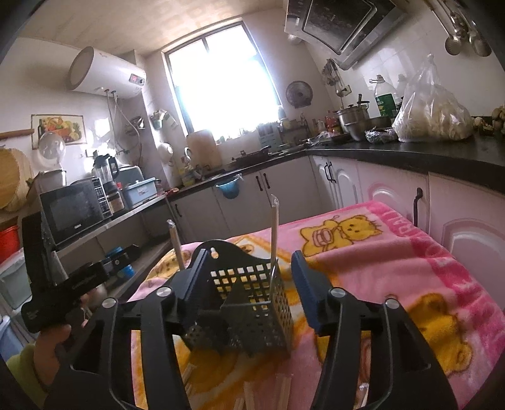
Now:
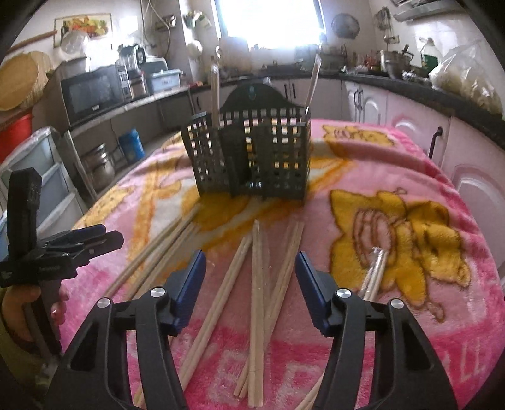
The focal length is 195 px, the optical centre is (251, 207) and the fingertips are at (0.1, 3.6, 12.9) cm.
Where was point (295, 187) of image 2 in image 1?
[277, 344]
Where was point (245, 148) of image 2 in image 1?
[220, 319]
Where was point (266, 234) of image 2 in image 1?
[257, 395]
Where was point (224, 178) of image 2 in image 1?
[208, 341]
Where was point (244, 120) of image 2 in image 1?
[214, 280]
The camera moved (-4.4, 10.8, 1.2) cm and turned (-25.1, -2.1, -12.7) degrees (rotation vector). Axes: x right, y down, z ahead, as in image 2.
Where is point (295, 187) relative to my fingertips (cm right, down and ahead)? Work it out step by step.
Same point in image 1: (277, 344)
Lens distortion: too large to triangulate
Depth: about 25.1 cm
Right of the camera = (x - centre x) * depth / focal length = (295 - 251) * 25.1 / 195 = 5.7 cm
Down from the camera = (y - centre y) * depth / focal length = (187 - 207) * 25.1 / 195 = -2.6 cm
Offset = (right, down, depth) - fingertips = (5.7, -2.6, 25.1) - (0.1, 3.6, 12.9) = (5.6, -6.2, 12.2) cm
Between the fingers? no
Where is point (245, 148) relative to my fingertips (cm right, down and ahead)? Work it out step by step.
Same point in image 1: (220, 319)
Lens distortion: too large to triangulate
Depth: about 25.2 cm
Right of the camera: about -0.8 cm
Down from the camera: about -7.8 cm
Offset = (right, down, depth) - fingertips = (-0.8, -7.8, 25.2) - (0.1, 3.6, 12.9) = (-0.9, -11.4, 12.3) cm
Between the fingers? no
